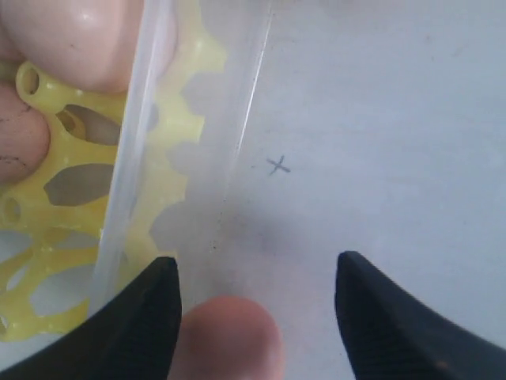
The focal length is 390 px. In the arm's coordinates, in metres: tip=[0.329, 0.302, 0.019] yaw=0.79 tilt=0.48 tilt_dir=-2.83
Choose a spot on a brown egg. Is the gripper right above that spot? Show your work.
Brown egg: at (25, 138)
Spot straight below the gripper: (293, 249)
Error right in the image ≈ -0.092 m
Error up in the image ≈ 0.041 m
Image right, in the arm's axes = (cos(yaw), sin(yaw)) = (cos(0.79), sin(0.79)) = (0.704, 0.710)
Image up, in the arm's axes = (-sin(yaw), cos(yaw)) = (-0.710, 0.704)
Move = error right × image right + error up × image up = -0.092 × (0.704, 0.710) + 0.041 × (-0.710, 0.704) = (-0.094, -0.036) m
Goal = tip + move = (0.329, 0.302) + (-0.094, -0.036) = (0.235, 0.266) m
Length of the move = √((-0.094)² + (-0.036)²) = 0.101 m
Lined up (within 0.02 m)? 0.101 ≥ 0.02, so no
